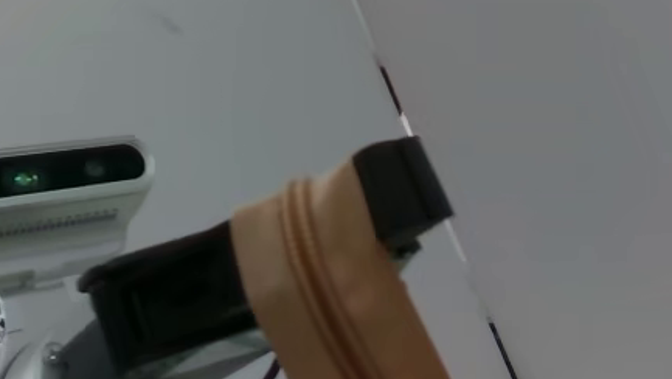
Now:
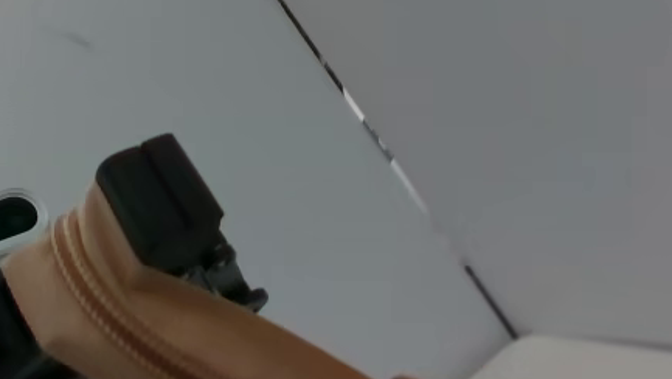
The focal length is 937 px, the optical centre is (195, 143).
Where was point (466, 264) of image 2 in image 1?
[490, 321]
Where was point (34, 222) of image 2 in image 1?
[142, 172]
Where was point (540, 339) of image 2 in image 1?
out of view
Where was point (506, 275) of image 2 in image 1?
[527, 335]
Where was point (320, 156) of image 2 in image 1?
hidden
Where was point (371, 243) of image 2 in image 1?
[402, 276]
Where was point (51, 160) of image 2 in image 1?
[115, 129]
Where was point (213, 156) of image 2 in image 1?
[268, 158]
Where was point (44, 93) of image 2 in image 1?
[121, 63]
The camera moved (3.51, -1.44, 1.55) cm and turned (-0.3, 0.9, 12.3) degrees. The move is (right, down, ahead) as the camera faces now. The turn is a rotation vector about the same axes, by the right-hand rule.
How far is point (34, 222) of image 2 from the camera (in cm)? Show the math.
Match in image 1: (142, 172)
Lens distortion: small
Corrected for the turn = (142, 172) rotated by (0.3, -0.9, -12.3) degrees = (134, 179)
Shift in x = 134 − 34 = 100 px
Pixels from centre = 134 − 195 = -61 px
Depth = (focal length × move right − pixels from centre × move ahead) ÷ shift = (937 × 3.51 − (-61) × 1.55) ÷ 100 = (3288.87 − (-94.55)) ÷ 100 = 3383.42 ÷ 100 = 33.8 cm
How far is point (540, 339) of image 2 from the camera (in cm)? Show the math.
Match in image 1: out of view, so can't triangulate
Estimated depth ≈ 77.7 cm
